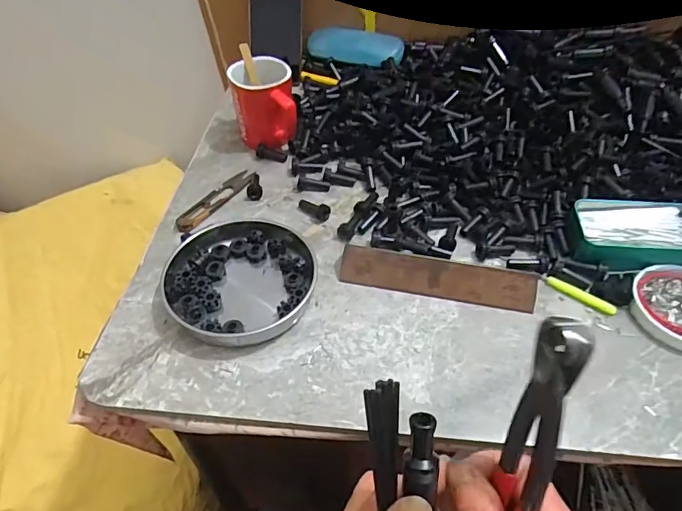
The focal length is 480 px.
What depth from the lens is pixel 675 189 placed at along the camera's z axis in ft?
1.73

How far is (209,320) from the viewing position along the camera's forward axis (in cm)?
43.4

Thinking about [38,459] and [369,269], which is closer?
[369,269]

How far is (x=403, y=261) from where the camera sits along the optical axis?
461 millimetres

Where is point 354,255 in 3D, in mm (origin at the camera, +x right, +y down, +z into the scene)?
(13, 0, 471)

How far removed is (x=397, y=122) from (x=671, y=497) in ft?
3.25

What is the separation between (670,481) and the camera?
0.99 metres

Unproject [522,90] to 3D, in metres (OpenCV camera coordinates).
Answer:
(0.237, -0.216, 0.625)

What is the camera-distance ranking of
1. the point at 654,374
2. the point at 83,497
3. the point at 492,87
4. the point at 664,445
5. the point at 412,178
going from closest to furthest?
the point at 664,445 → the point at 654,374 → the point at 412,178 → the point at 492,87 → the point at 83,497

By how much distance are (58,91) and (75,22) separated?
0.19 metres

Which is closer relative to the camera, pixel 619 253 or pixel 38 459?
pixel 619 253

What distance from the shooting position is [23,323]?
0.83m

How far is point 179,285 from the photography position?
1.479 ft

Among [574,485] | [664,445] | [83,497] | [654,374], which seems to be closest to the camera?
[664,445]

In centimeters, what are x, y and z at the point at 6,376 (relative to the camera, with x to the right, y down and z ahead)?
(-56.4, 20.4, 80.5)

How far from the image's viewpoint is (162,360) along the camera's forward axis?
1.369 ft

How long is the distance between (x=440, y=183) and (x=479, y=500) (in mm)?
361

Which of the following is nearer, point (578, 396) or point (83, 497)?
point (578, 396)

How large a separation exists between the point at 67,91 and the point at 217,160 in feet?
2.17

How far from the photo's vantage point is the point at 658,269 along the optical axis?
464 mm

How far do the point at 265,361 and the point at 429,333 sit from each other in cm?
14.8

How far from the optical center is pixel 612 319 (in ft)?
1.45

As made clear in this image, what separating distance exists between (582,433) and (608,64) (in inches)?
20.50
